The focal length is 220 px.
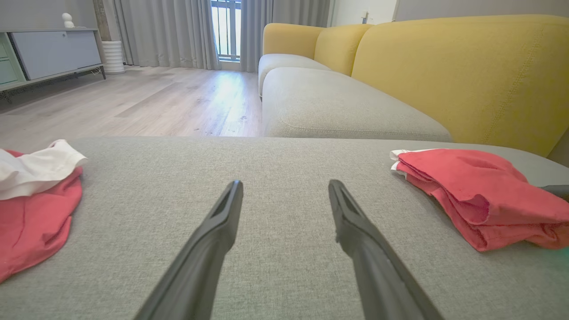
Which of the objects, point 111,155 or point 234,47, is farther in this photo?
point 234,47

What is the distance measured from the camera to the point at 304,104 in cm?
69.0

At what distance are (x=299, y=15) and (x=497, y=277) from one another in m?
3.728

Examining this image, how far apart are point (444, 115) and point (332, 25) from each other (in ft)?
9.239

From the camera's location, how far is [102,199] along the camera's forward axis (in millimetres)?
223

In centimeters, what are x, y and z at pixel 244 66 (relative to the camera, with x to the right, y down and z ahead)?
(-61.7, -160.7, 335.5)

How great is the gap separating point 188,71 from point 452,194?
138.10 inches

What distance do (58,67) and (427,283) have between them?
106.66 inches

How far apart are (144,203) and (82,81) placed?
9.559 ft

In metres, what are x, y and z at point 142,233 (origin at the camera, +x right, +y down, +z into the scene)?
(-0.126, 0.057, 0.189)

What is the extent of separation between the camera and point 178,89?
2.145 meters

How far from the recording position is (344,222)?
8.4cm

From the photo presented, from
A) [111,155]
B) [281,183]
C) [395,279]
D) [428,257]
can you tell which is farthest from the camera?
[111,155]

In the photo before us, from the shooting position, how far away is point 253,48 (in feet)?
10.645

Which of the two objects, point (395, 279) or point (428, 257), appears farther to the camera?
point (428, 257)

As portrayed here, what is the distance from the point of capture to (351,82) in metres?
1.142

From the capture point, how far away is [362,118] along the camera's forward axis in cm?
63.3

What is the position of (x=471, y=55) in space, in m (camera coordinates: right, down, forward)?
(0.580, -0.355, 0.646)

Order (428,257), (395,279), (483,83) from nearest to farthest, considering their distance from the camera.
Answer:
(395,279) → (428,257) → (483,83)

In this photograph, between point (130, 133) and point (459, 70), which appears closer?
point (459, 70)

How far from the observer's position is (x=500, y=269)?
18.3 centimetres

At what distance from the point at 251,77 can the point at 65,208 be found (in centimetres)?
313.6

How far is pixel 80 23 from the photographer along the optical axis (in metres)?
2.282
